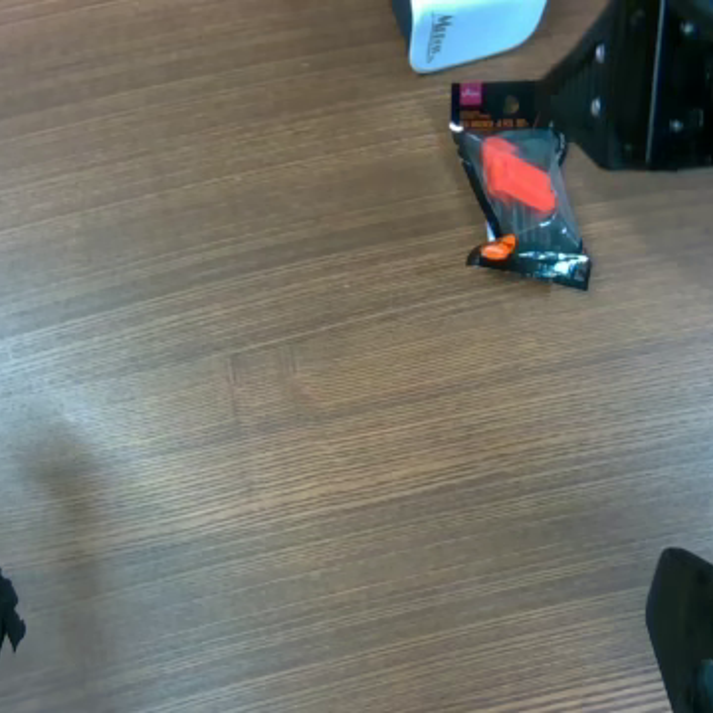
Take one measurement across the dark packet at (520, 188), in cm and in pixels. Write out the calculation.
Physical size ≈ 12.6 cm
Opposite edges: (508, 84), (531, 279)
Size in the image = √((531 - 508)² + (279 - 84)²) = 196 px
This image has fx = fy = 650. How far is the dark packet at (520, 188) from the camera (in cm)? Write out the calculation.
Distance from the camera = focal length · physical size / size in the image = 650 · 12.6 / 196 = 41.8 cm
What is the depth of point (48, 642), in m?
0.361
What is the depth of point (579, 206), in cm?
41.0
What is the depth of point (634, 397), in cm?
39.1
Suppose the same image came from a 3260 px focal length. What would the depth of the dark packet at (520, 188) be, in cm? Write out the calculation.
Distance from the camera = focal length · physical size / size in the image = 3260 · 12.6 / 196 = 209.6 cm
